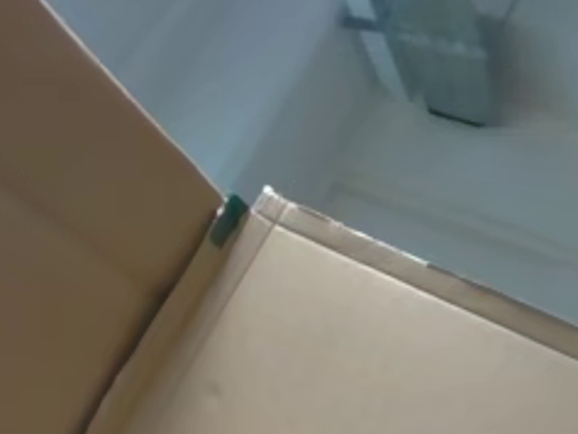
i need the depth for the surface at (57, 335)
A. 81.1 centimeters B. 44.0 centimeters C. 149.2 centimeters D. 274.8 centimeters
A

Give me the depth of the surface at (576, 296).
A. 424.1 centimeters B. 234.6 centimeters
B

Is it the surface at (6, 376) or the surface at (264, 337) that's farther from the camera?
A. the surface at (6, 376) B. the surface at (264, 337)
B

